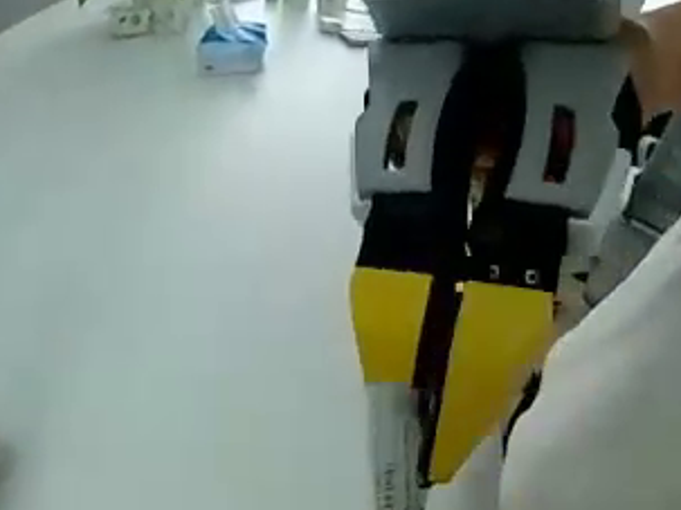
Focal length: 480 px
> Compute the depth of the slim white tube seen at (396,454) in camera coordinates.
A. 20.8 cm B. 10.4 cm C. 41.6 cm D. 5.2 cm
B.
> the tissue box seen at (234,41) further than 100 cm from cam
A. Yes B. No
B.
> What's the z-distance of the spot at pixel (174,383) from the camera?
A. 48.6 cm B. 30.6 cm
B.
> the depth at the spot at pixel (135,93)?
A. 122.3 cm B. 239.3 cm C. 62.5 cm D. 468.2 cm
C.
